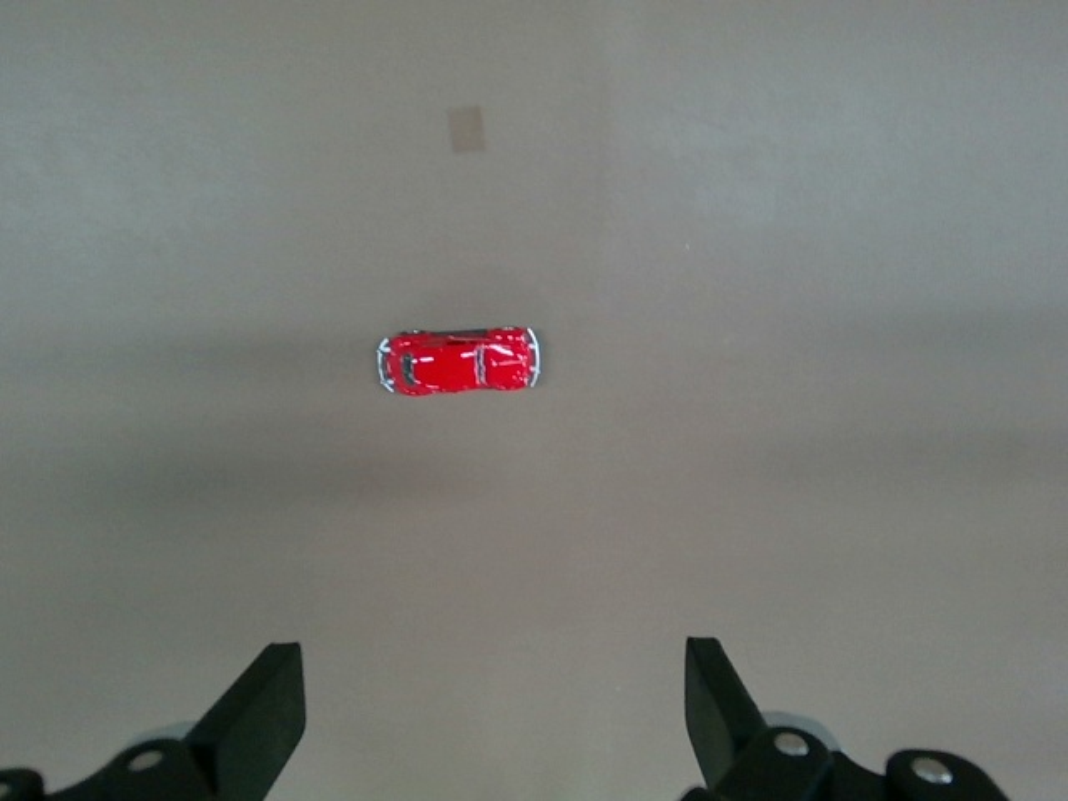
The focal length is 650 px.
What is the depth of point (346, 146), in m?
0.447
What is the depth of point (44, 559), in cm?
51.0
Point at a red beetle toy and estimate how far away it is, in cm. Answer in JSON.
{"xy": [458, 359], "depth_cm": 46.1}
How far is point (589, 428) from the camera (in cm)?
51.2
